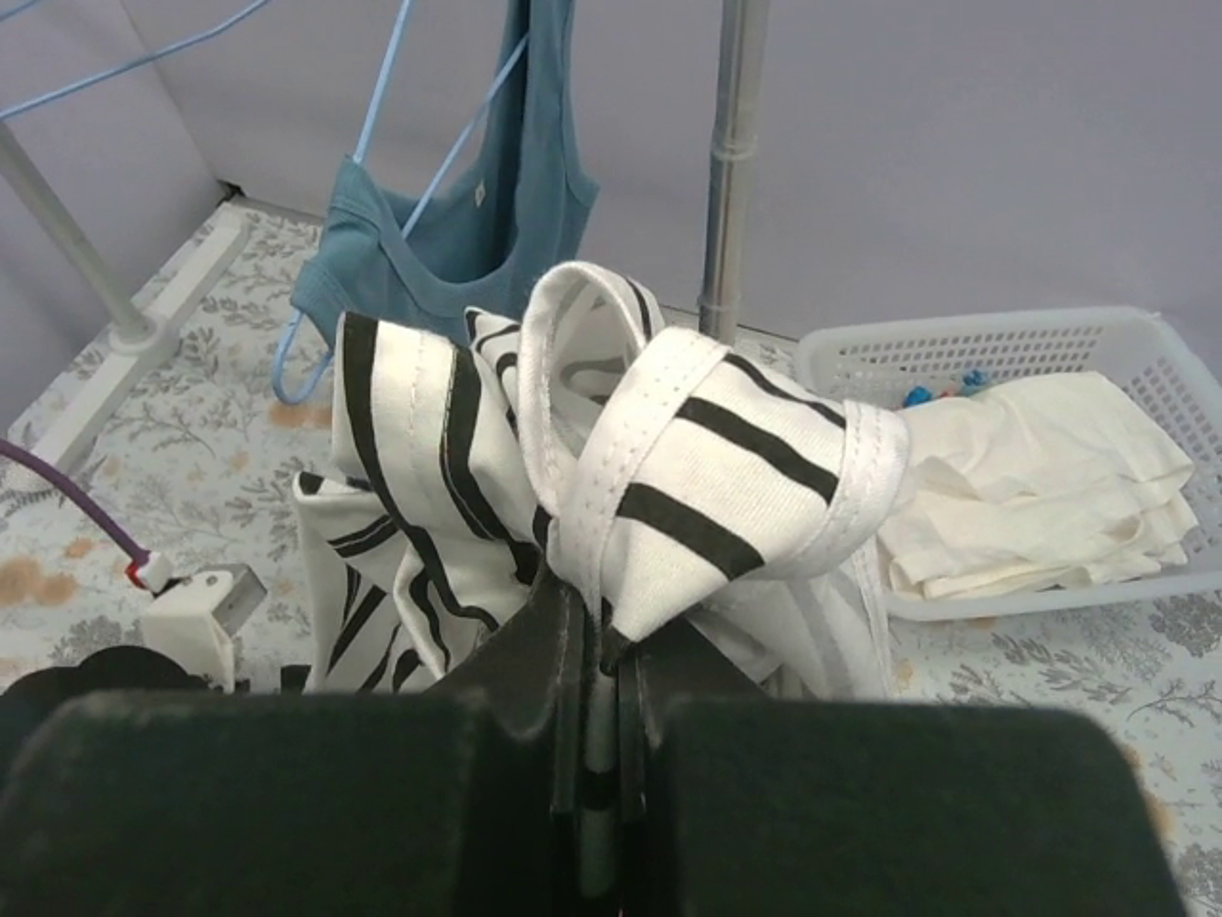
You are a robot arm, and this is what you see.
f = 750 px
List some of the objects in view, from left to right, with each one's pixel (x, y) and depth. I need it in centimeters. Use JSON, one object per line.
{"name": "metal clothes rack", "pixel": [140, 341], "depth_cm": 73.9}
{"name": "blue tank top", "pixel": [522, 211], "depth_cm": 47.9}
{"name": "cream folded cloth", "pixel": [1054, 480], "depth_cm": 62.7}
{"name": "white plastic basket", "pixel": [1137, 350], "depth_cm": 67.0}

